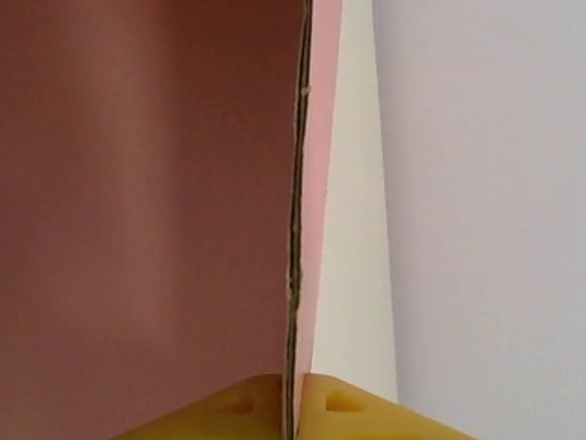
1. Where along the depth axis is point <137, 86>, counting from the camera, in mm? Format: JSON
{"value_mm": 167}
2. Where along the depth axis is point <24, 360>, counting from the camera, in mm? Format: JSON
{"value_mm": 167}
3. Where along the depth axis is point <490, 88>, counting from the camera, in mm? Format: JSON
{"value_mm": 477}
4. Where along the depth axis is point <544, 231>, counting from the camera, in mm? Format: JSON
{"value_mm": 503}
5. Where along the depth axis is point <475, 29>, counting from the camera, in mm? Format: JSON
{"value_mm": 465}
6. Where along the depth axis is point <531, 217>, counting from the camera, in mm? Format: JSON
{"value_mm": 504}
